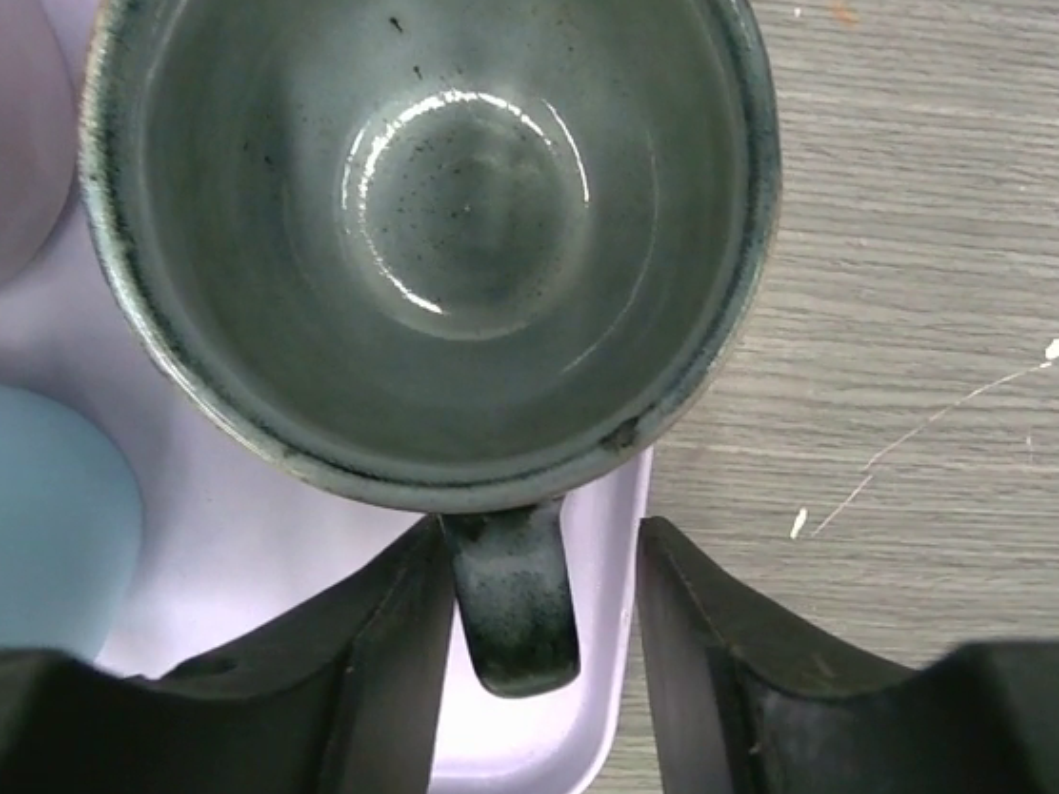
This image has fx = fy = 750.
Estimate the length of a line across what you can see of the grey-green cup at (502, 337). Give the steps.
Real size ≈ 7.2 cm
Opposite edges: (141, 337), (730, 337)
Size in pixels = 730 − 141 = 589 px
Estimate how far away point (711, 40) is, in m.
0.090
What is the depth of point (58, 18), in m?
0.151
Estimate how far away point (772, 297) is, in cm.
18.2
